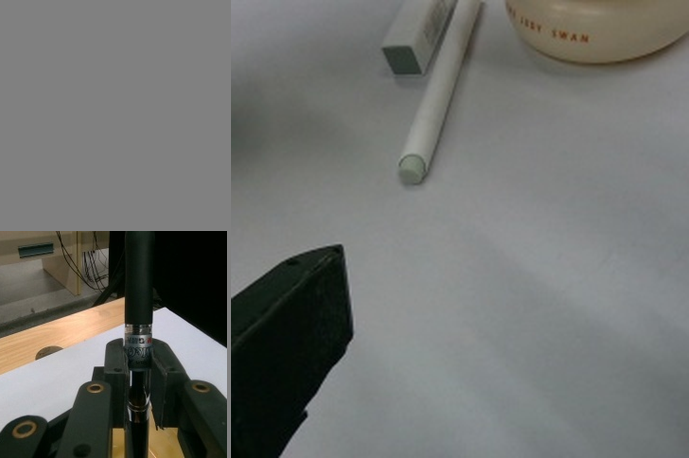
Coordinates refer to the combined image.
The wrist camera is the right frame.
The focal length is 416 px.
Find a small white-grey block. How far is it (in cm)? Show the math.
Position in the image: (416, 39)
Edge pixels: (395, 24), (438, 43)
Span in the image = √((438 - 395)² + (43 - 24)²) = 47 px
Actual span ≈ 2.4 cm
Depth = focal length · actual span / span in the image = 416 · 2.4 / 47 = 21.2 cm
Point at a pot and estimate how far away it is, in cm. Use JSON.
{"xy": [605, 25], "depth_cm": 17.6}
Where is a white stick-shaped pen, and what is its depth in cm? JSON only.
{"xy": [438, 90], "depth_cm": 19.7}
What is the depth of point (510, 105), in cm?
19.7
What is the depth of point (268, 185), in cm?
19.5
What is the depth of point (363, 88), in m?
0.225
